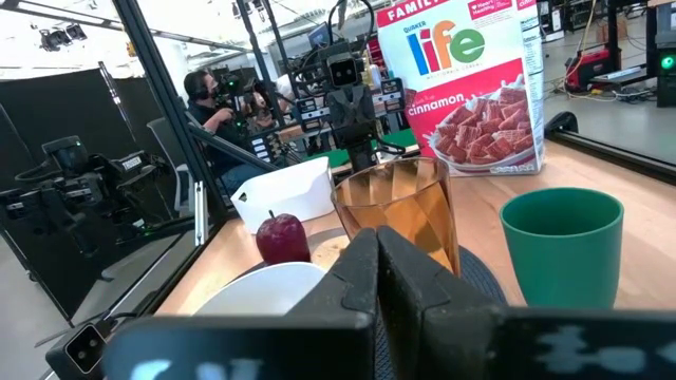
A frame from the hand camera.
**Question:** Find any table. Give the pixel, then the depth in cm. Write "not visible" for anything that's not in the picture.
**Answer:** (570,173), 52 cm

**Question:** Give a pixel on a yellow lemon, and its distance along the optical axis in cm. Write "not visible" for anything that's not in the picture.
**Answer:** not visible

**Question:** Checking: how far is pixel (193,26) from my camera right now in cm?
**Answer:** About 458 cm.

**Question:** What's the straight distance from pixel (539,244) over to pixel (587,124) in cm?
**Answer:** approx 367 cm

